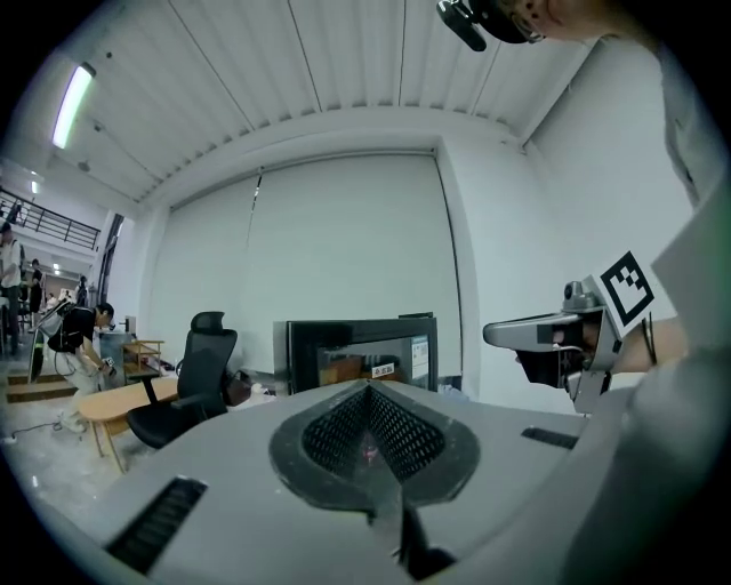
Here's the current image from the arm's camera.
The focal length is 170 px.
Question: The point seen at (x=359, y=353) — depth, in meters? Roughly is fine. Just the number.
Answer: 0.3

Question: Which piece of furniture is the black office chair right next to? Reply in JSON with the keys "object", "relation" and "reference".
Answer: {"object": "black office chair", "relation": "next to", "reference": "wooden table"}

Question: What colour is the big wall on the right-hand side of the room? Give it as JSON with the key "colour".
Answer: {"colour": "white"}

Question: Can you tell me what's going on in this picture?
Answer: It's a fisheye view from a gripper in a bright indoor space, with a person at the right wearing a device with a black-and-white square marker, furniture behind, and other people off to the left.

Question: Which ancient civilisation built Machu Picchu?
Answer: Machu Picchu was built by the Inca.

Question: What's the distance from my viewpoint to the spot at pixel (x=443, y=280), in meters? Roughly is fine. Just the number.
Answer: 1.2

